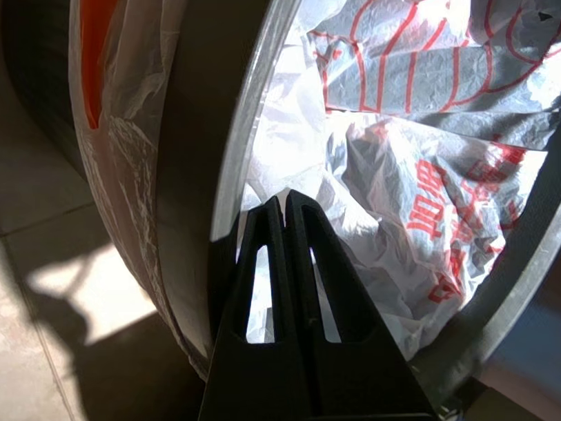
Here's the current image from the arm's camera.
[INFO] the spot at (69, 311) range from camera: 0.39 m
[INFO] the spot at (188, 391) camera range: 0.54 m
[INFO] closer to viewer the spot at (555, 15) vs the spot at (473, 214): the spot at (555, 15)
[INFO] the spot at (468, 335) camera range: 0.23 m
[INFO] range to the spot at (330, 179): 0.21 m
